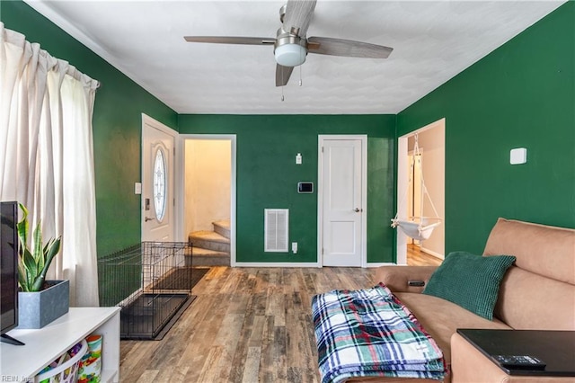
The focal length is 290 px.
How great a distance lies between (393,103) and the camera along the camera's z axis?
4.15m

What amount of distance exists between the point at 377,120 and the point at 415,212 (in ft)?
9.28

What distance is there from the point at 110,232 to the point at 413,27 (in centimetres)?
321

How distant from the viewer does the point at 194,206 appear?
5891 millimetres

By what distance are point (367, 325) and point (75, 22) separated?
288cm

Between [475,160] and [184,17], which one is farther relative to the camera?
[475,160]

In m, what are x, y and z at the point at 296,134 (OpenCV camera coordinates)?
(0.15, -0.93, 4.73)

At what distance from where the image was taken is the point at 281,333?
8.27 ft

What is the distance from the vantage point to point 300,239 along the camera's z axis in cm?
474

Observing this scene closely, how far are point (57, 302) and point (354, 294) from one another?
1.86 m

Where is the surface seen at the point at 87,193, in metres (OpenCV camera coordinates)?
(-1.56, 0.02, 2.27)

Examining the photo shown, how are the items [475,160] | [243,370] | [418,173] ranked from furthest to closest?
[418,173], [475,160], [243,370]

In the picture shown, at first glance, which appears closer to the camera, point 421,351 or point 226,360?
point 421,351

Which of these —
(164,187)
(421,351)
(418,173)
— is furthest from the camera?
(418,173)

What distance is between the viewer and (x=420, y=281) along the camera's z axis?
2316mm

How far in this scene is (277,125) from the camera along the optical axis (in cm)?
472

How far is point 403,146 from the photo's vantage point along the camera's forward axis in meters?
4.69

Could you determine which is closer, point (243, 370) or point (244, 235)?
point (243, 370)

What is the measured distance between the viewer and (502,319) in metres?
1.81

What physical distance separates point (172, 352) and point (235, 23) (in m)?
2.51

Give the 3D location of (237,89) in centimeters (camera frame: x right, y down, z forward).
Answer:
(-61, -124, 354)

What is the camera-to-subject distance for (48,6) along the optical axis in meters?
1.94

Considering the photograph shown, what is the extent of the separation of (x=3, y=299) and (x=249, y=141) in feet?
12.1
